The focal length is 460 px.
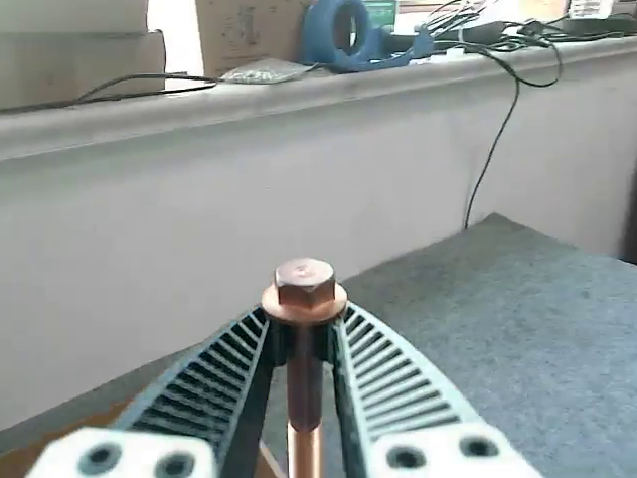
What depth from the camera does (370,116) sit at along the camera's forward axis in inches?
20.98

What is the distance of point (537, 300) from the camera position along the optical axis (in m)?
0.542

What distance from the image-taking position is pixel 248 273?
1.680 feet

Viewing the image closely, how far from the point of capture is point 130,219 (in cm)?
41.4

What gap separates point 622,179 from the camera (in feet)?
3.198

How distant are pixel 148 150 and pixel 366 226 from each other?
29.3cm

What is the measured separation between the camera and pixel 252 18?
0.416 metres

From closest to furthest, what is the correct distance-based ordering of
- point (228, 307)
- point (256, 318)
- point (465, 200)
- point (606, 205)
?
point (256, 318) → point (228, 307) → point (465, 200) → point (606, 205)

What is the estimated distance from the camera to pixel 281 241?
0.522 m

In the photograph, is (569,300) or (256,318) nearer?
(256,318)

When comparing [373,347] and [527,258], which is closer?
[373,347]

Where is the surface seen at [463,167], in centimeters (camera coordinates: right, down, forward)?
(21.0, -10.4, 66.6)

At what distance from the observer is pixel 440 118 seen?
0.603 meters

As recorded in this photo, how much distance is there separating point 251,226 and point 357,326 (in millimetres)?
390

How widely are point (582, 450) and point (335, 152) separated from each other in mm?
361

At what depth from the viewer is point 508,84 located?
66.0 cm

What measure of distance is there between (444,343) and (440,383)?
1.336 ft

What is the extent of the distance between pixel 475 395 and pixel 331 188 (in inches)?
10.45

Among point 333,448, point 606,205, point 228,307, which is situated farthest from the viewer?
point 606,205

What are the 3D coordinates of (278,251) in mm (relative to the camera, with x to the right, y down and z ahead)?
(-46, 14, 524)

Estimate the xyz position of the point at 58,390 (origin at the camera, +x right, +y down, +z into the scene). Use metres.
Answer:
(-0.241, 0.141, 0.423)

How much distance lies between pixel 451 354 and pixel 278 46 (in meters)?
0.347
